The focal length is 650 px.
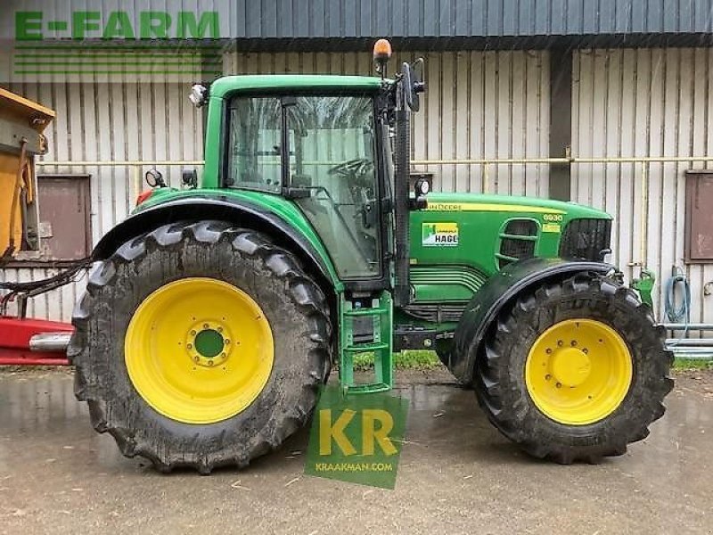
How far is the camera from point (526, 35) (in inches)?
268

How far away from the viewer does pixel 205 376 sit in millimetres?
3955

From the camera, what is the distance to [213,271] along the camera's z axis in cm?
376

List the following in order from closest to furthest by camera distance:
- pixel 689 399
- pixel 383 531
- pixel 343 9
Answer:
pixel 383 531 → pixel 689 399 → pixel 343 9

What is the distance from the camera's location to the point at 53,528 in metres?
3.17

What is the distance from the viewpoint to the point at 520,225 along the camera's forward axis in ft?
15.2

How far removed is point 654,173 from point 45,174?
692 centimetres

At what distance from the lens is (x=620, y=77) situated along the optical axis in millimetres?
7480

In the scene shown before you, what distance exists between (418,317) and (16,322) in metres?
2.87

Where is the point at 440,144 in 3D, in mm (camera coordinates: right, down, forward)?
(970, -1411, 7531)

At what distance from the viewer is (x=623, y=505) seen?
341cm

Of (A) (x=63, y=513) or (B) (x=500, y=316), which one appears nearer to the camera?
(A) (x=63, y=513)

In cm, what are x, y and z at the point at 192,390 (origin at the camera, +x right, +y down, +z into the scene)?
(-99, 74, 394)

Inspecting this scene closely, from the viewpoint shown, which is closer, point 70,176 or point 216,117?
point 216,117

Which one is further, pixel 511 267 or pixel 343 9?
pixel 343 9

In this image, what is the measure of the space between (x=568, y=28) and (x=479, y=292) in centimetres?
390

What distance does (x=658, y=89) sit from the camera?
747cm

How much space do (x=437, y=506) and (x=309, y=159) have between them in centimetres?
217

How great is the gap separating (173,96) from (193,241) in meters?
4.37

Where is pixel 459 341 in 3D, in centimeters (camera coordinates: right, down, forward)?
(65, 47, 411)

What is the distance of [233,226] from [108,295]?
2.67 ft

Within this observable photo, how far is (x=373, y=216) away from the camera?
13.6ft

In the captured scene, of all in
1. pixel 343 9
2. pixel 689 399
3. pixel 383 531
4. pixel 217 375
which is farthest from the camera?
pixel 343 9
